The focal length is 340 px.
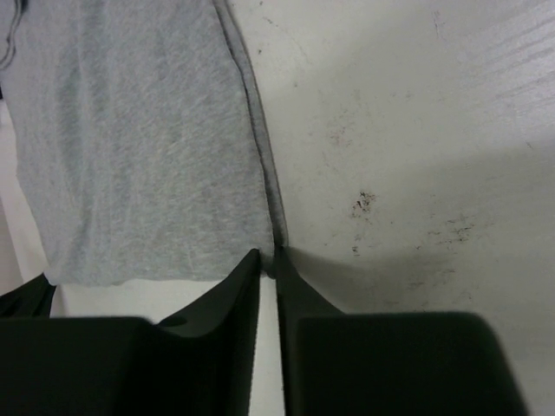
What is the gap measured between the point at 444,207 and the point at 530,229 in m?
0.02

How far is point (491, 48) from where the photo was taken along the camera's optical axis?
87mm

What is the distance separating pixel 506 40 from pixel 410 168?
40mm

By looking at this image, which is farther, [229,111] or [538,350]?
[229,111]

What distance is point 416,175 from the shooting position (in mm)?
106

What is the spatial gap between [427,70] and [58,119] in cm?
30.4

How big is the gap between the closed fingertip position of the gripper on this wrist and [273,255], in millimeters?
3

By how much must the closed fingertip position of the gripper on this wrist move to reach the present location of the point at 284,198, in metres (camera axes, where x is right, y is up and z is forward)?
(0.007, 0.025, -0.004)

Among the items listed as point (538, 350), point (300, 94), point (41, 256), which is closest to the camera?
point (538, 350)

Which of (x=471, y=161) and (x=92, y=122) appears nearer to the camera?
(x=471, y=161)

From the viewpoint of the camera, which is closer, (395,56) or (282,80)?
(395,56)

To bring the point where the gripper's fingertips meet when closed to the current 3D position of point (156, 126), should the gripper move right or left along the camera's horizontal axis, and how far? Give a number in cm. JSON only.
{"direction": "left", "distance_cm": 6.5}

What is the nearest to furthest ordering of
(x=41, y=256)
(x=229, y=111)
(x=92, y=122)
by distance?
(x=229, y=111) < (x=92, y=122) < (x=41, y=256)

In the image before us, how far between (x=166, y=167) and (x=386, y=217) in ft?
0.42

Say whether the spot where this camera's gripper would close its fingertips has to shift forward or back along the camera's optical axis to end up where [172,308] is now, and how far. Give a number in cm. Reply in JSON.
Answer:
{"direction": "forward", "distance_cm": 8.3}

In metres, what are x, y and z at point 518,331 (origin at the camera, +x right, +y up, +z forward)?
(0.067, -0.034, 0.095)

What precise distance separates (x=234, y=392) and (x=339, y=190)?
0.08m

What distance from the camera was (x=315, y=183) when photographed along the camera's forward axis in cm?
13.3

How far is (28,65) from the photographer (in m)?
0.34

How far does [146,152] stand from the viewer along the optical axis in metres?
0.21

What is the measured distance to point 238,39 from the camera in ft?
0.47

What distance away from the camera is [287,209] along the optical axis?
5.71 inches

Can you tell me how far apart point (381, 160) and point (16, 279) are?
0.79m

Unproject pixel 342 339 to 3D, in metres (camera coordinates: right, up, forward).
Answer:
(0.006, -0.012, 0.032)

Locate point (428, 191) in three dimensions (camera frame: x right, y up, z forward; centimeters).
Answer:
(4.6, 0.6, 10.4)

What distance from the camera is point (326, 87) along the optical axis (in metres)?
0.12

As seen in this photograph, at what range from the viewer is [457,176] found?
0.10 meters
